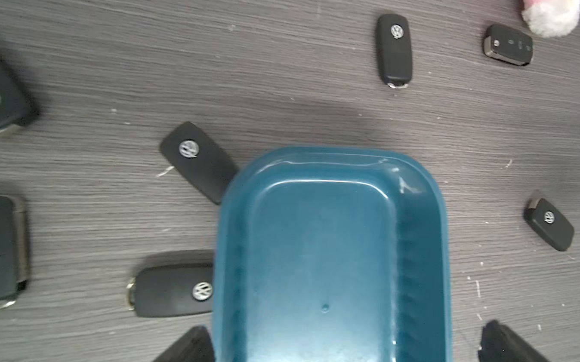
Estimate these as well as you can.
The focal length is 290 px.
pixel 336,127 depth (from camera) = 27.4 centimetres
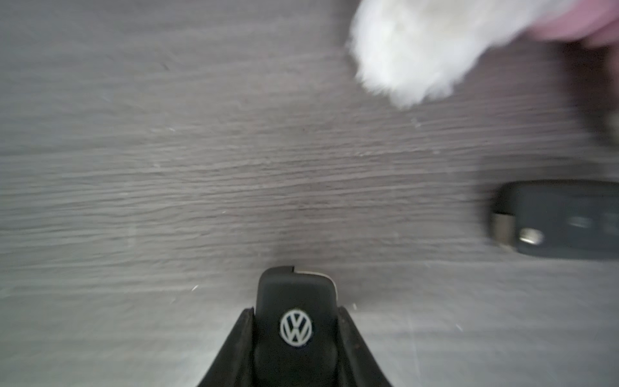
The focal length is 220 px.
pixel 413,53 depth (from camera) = 10.3 centimetres
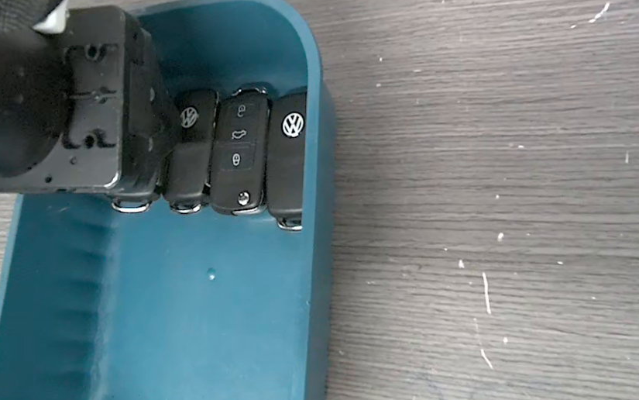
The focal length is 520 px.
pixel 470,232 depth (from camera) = 25.3 centimetres
